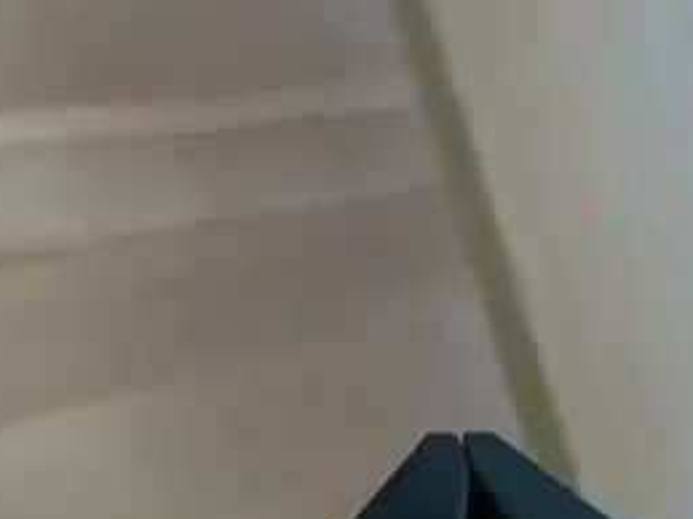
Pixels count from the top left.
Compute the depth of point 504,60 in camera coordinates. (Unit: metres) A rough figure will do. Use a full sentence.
In this image, the depth of point 504,60 is roughly 0.18 m.
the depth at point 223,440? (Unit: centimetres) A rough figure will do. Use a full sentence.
From the viewpoint of this photo, point 223,440 is 28 cm away.
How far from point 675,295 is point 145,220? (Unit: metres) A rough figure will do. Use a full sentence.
Going straight from point 145,220 to point 675,295 covers 0.17 m.
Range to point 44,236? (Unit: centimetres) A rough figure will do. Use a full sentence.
Relative to the camera, point 44,236 sits at a depth of 27 cm.
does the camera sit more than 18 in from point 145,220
nope
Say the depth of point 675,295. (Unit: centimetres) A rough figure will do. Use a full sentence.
Point 675,295 sits 19 cm from the camera.
